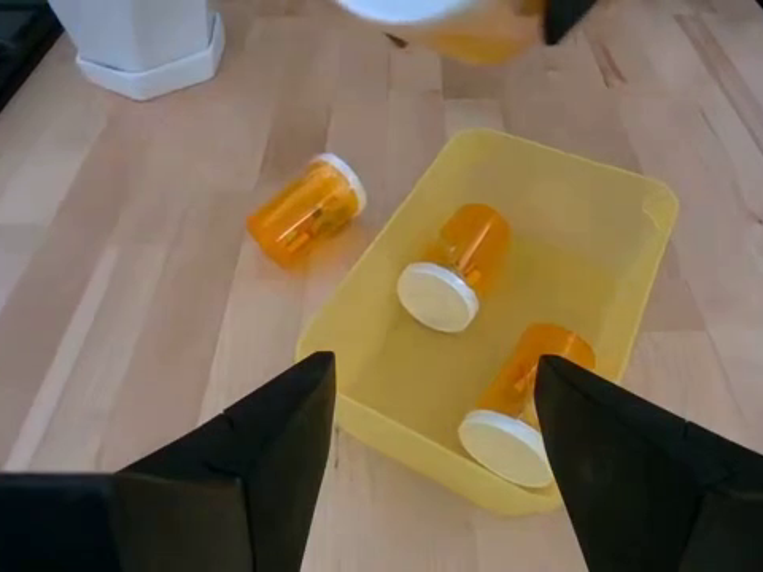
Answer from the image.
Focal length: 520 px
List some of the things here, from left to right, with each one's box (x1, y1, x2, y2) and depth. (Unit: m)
white plastic container: [49, 0, 224, 100]; 0.417 m
yellow plastic tray: [297, 130, 679, 515]; 0.314 m

